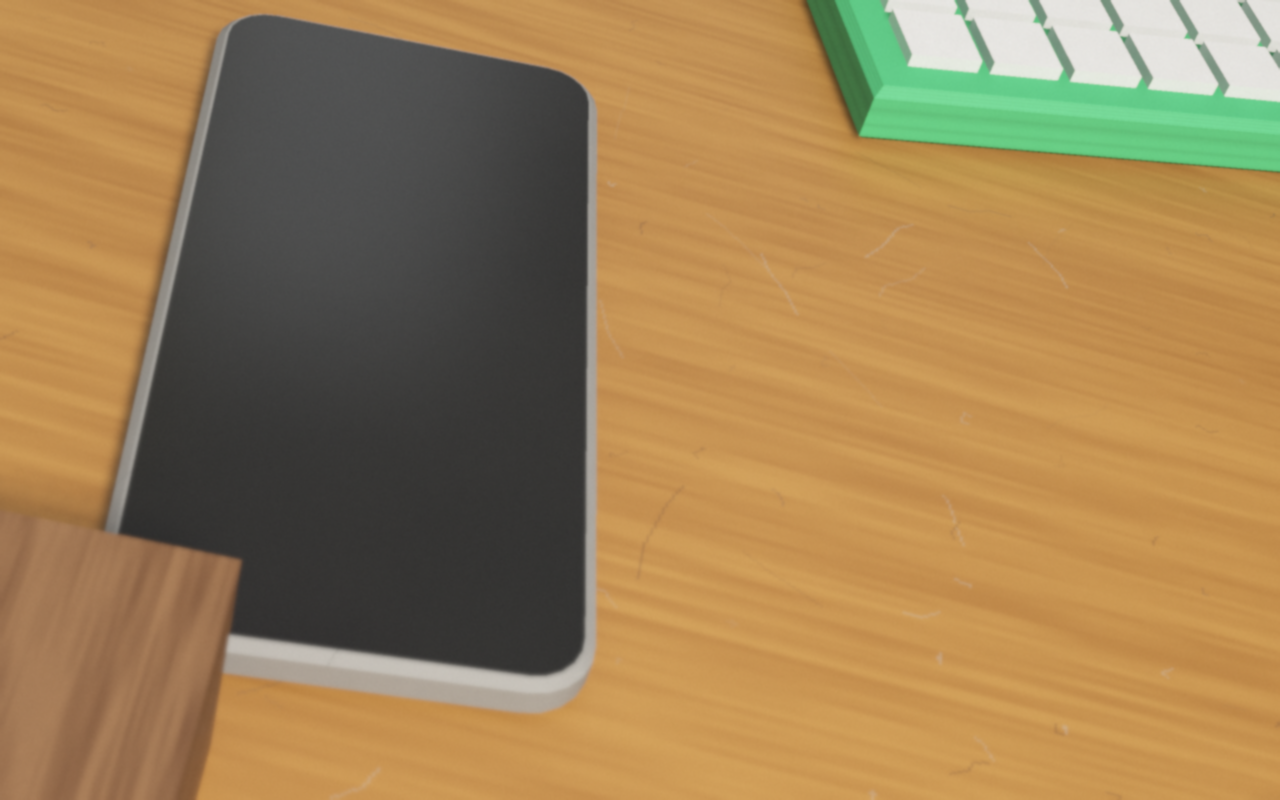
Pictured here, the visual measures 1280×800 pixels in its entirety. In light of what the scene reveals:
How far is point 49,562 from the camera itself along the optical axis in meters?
0.25

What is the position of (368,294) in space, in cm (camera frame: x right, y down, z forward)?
(-4.6, -1.8, 34.4)

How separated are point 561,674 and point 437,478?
0.132 feet

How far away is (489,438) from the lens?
327 mm

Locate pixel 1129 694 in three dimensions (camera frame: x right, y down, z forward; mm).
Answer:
(81, 49, 334)

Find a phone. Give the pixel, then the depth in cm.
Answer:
(382, 367), 33.3 cm

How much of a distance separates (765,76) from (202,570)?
0.22 metres

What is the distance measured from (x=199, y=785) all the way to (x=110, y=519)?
4.5 centimetres

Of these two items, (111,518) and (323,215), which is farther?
(323,215)

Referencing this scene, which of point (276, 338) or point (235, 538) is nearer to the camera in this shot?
point (235, 538)

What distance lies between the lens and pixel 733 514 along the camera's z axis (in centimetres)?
34.0

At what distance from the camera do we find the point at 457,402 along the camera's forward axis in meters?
0.33

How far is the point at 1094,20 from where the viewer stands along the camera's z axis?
44.8 centimetres

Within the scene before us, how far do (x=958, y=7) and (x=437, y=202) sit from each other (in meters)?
0.14

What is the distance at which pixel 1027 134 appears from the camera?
0.43 meters

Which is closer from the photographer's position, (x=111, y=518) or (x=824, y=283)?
(x=111, y=518)

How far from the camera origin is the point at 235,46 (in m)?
0.38

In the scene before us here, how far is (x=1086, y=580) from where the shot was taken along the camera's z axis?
0.35 metres
